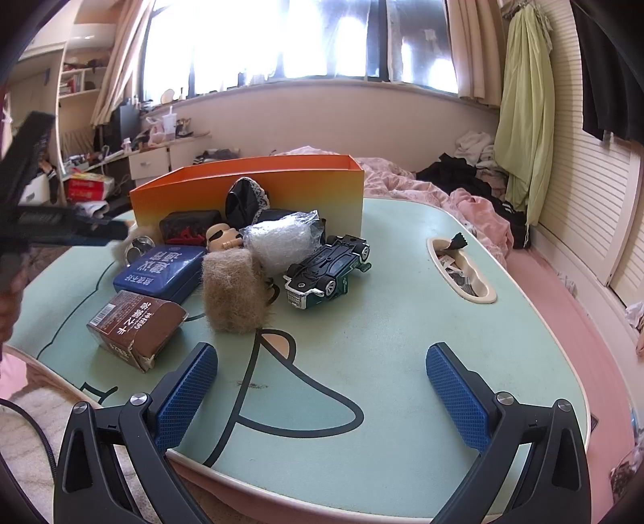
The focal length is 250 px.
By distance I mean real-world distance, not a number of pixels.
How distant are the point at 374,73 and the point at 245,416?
1643 mm

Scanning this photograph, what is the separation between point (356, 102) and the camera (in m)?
1.145

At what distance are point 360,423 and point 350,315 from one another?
0.229 ft

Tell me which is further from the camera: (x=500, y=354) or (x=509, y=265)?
(x=509, y=265)

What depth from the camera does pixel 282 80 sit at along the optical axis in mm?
1136

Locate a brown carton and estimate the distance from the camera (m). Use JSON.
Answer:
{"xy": [137, 327], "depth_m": 0.104}

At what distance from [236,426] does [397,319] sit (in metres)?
0.108

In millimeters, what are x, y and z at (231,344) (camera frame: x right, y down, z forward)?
(-50, 38, 127)

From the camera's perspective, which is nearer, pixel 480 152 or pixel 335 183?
pixel 335 183

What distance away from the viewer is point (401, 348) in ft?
0.414

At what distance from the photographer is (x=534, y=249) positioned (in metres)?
0.759

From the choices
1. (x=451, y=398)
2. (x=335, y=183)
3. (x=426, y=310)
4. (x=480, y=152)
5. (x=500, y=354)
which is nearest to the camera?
(x=451, y=398)

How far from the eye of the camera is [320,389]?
0.106m

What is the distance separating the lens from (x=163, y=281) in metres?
0.138

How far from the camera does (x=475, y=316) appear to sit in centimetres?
14.4

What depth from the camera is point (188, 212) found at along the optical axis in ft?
0.658

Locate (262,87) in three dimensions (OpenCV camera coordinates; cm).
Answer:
(-36.2, -114.5, 117.2)

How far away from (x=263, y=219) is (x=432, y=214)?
242 millimetres
